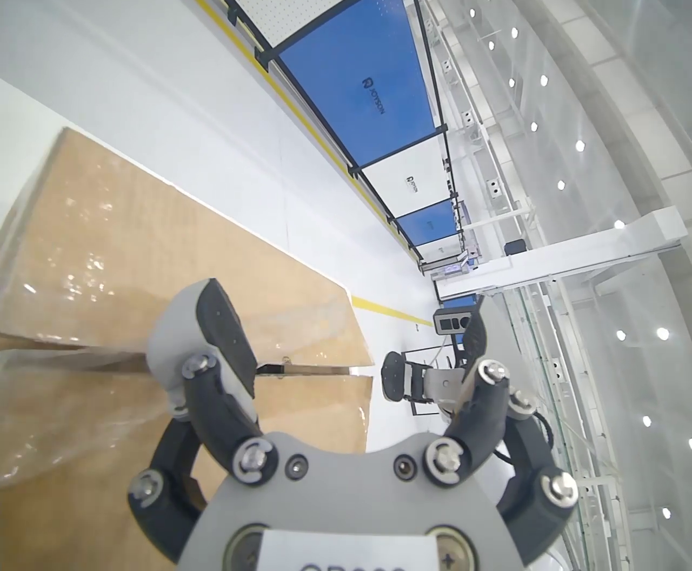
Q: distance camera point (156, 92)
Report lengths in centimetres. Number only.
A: 97.9
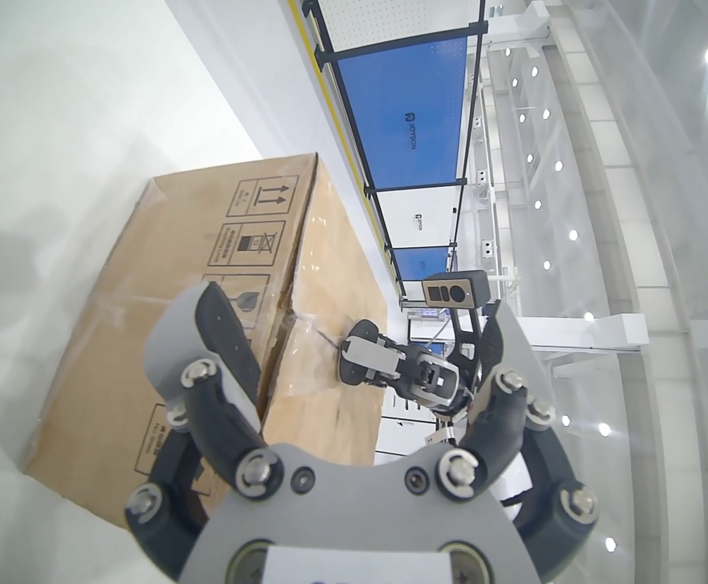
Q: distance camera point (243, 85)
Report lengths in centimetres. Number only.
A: 115.4
